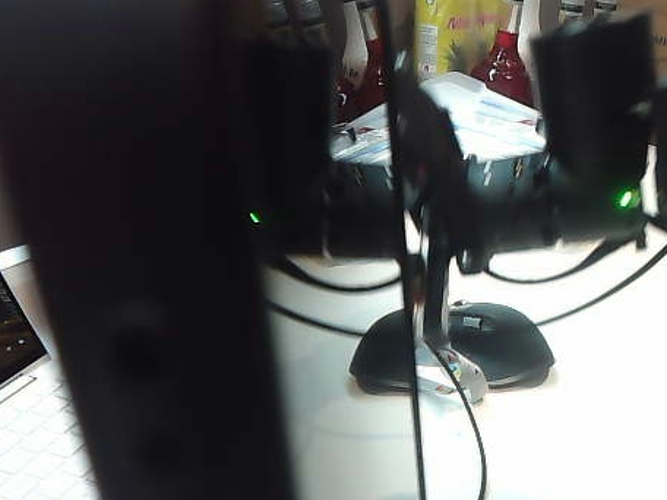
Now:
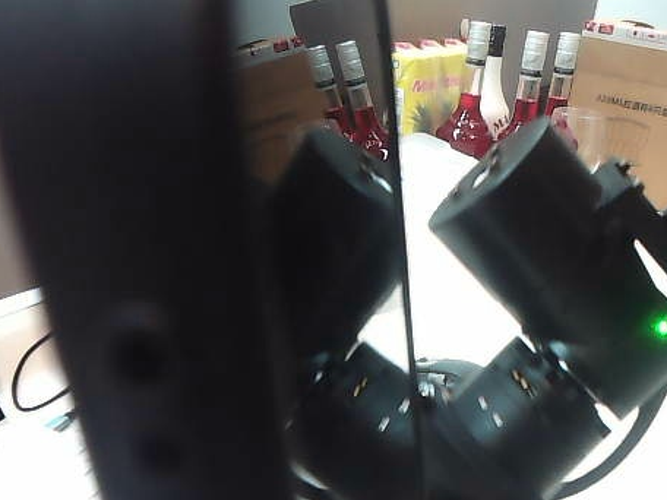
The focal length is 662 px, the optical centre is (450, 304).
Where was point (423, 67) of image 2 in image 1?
[458, 3]
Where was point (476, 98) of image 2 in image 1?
[513, 36]
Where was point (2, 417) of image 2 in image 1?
[44, 353]
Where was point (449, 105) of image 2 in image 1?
[485, 45]
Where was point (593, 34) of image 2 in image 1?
out of view
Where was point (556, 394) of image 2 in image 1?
moved
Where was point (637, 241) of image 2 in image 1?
moved
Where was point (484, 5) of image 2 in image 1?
out of view
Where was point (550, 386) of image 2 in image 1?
moved
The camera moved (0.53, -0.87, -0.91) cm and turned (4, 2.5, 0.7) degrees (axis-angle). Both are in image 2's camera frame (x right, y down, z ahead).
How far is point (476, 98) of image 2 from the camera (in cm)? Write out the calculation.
In image 1: (513, 36)
Lens distortion: small
Without the rotation = (513, 36) rotated by (-4, -2.5, -0.7) degrees = (480, 89)
Disparity in y = 89 - 98 = -9 px, too small to triangulate
Estimated depth ≈ 97.9 cm
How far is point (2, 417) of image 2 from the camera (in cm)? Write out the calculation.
In image 1: (44, 353)
Lens distortion: small
Without the rotation = (44, 353) rotated by (-4, -2.5, -0.7) degrees = (1, 407)
Disparity in y = 407 - 417 = -10 px
Pixels from centre = 407 - 304 = 103 px
Depth = (focal length × move down - pixels from centre × move ahead) / disparity = (662 × (-0.87) - 103 × (-0.91)) / (-10) = (-575.94 - (-93.73)) / (-10) = -482.21 / (-10) = 48.2 cm
